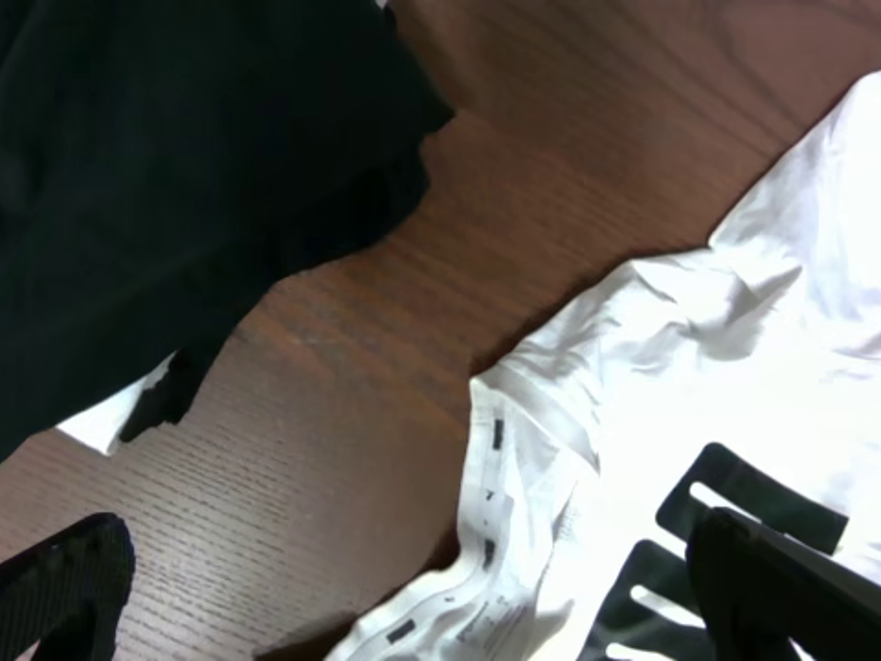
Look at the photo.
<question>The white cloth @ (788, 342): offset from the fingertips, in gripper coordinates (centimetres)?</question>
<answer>right by 18.8 / down by 6.2 / forward by 19.2</answer>
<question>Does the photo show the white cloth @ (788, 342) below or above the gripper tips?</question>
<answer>Above.</answer>
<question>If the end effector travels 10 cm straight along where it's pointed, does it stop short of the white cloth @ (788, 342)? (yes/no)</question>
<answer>Yes.</answer>
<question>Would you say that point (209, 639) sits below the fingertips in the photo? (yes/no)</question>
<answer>Yes.</answer>
